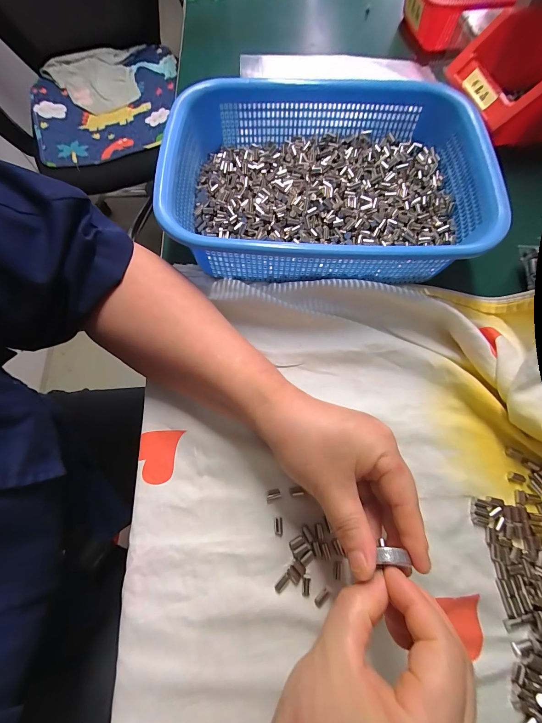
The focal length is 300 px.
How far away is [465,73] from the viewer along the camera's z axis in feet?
1.182

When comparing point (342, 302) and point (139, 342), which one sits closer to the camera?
point (139, 342)

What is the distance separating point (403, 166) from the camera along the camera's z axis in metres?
0.308

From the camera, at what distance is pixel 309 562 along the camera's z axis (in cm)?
21.8

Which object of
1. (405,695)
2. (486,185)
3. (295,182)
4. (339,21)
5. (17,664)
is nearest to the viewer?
(405,695)

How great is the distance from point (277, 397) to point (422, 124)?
0.336 m

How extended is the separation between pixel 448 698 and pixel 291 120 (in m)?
0.443

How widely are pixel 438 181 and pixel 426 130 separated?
6.0 cm

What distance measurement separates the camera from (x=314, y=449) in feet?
0.581

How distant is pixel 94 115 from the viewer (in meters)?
0.866

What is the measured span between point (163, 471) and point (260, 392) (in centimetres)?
11.3

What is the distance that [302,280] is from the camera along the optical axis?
280 millimetres

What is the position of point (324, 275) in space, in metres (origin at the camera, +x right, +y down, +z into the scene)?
(0.049, -0.078, 0.271)

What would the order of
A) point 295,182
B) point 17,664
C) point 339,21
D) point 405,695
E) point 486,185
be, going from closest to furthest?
point 405,695
point 17,664
point 486,185
point 295,182
point 339,21

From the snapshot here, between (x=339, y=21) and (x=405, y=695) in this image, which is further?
(x=339, y=21)

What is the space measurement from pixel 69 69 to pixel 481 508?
1.409 m

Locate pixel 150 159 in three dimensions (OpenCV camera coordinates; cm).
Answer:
(-33.1, -55.6, 81.7)

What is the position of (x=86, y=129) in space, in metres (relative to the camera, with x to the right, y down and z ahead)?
(-0.533, -0.667, 0.855)

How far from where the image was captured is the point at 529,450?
0.239m

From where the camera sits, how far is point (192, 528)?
225 mm

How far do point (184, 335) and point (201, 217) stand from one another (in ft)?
0.501

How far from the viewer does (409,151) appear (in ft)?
1.033
